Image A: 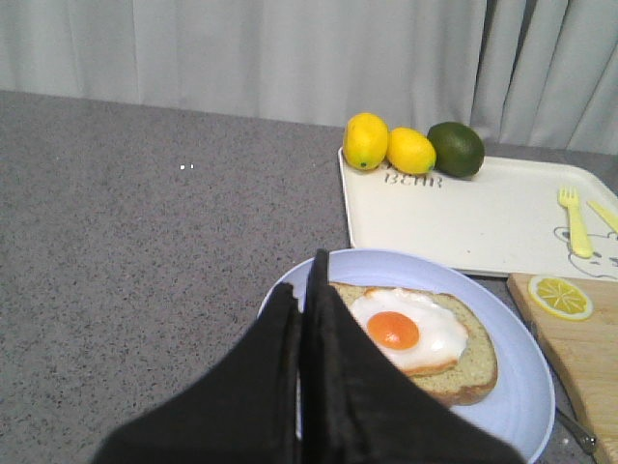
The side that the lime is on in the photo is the right.
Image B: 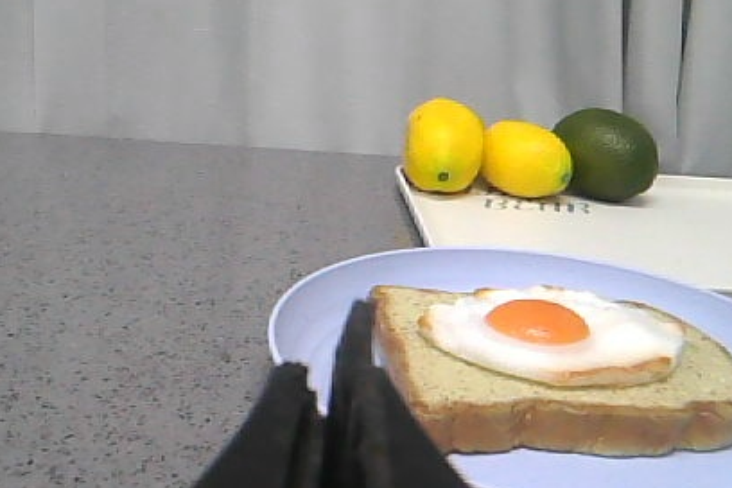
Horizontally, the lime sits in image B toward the right.
